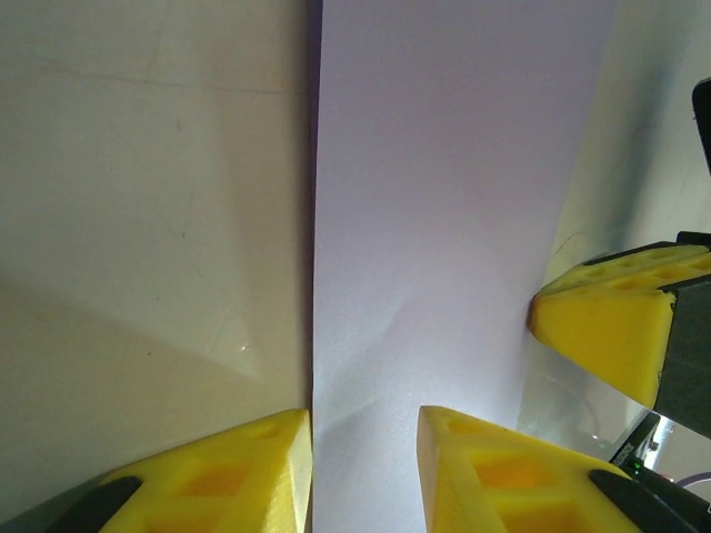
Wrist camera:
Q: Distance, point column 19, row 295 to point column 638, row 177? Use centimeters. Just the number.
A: 21.5
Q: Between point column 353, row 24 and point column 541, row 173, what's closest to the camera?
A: point column 353, row 24
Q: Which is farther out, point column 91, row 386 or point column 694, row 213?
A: point column 694, row 213
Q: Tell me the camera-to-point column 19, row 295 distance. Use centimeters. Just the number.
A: 5.1
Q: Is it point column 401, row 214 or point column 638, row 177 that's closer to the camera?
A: point column 401, row 214
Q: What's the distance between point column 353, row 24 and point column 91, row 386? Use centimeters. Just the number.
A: 6.7
